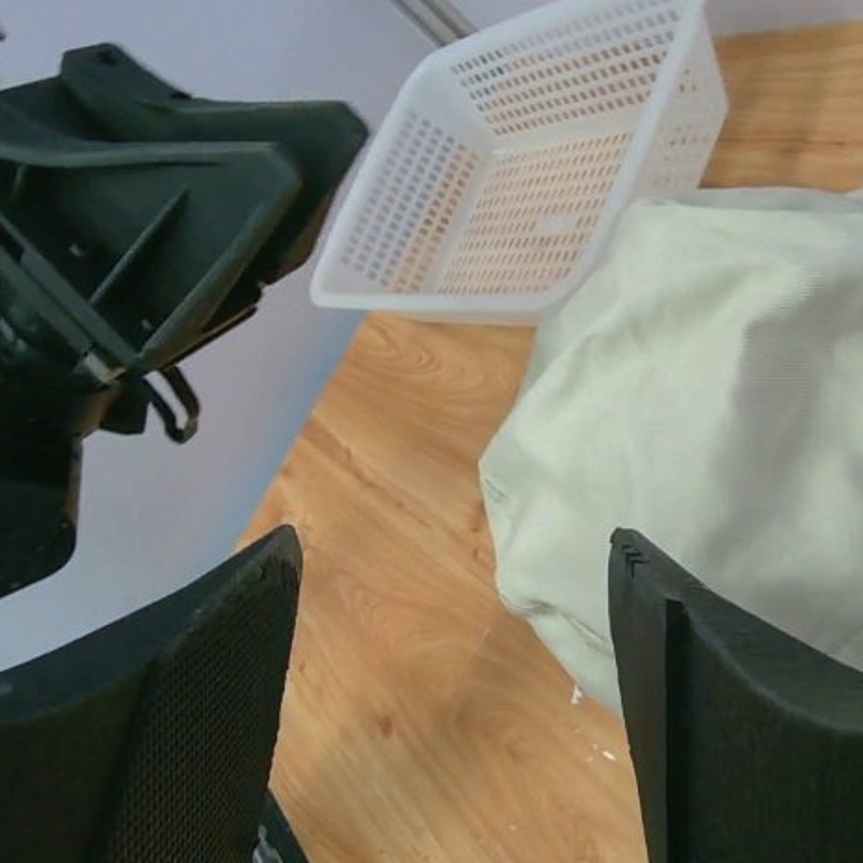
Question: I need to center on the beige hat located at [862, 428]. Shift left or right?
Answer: Right

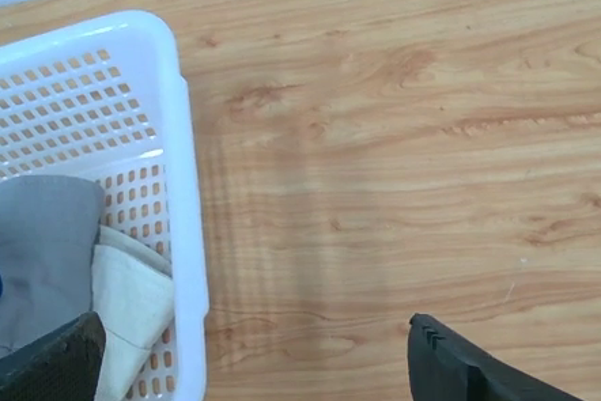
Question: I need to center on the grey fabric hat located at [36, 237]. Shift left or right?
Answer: Left

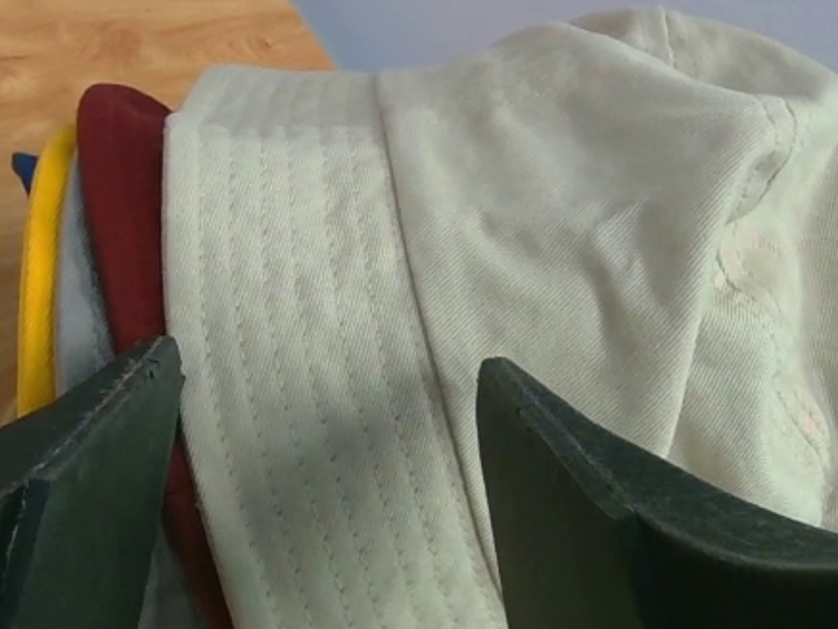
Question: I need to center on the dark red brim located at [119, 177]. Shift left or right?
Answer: Left

